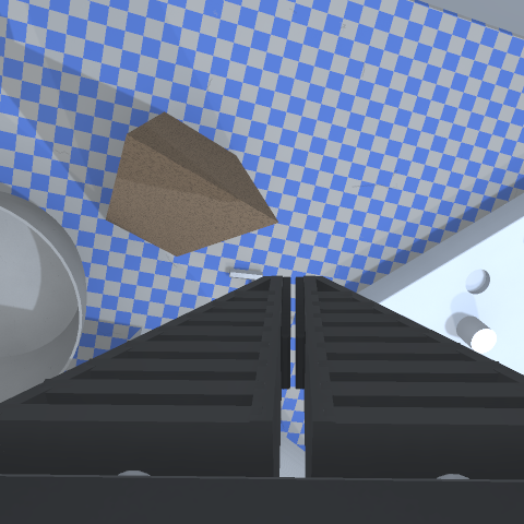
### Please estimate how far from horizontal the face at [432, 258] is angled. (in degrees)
90

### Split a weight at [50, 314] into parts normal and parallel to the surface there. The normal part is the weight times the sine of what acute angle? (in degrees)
90

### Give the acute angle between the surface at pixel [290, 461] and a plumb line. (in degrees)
0

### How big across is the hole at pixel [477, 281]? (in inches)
0.7

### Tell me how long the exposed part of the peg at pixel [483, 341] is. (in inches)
0.7

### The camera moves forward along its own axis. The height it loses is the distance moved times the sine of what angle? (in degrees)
70

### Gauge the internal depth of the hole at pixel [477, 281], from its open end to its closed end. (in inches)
0.2

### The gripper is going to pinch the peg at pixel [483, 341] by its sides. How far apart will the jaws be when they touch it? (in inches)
0.7

